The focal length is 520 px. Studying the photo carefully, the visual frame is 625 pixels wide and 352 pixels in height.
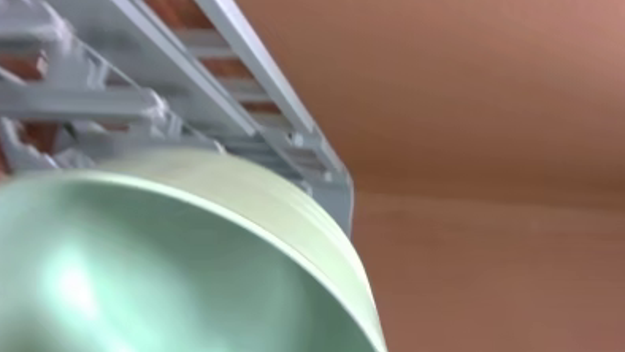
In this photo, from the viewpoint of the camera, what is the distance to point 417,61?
1.239 ft

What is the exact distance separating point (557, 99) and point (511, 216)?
0.808ft

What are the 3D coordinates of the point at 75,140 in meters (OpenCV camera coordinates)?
(-0.115, -0.017, 0.257)

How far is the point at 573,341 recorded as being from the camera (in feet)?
1.779

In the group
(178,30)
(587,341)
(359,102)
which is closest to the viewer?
(178,30)

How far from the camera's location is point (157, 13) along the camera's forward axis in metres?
0.235

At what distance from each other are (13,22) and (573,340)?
58.4cm

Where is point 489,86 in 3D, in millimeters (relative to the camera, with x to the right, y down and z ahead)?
(136, -68, 391)

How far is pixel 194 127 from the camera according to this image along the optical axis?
0.355 metres

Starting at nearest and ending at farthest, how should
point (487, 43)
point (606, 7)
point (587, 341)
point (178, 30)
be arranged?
point (178, 30), point (606, 7), point (487, 43), point (587, 341)

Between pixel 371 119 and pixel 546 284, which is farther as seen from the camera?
pixel 546 284

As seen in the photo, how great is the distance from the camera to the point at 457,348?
569mm

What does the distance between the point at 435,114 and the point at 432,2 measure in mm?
149

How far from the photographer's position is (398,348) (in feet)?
1.919

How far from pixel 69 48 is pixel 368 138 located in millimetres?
317

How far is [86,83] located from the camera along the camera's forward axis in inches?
10.05

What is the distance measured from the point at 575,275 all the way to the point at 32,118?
0.559m

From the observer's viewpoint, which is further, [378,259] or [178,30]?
[378,259]

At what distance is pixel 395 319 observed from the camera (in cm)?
59.8

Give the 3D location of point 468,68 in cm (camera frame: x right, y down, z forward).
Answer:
(11.5, -7.8, 37.5)

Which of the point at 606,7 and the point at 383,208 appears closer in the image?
the point at 606,7

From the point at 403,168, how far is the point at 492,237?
0.475ft

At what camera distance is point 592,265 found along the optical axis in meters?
0.564
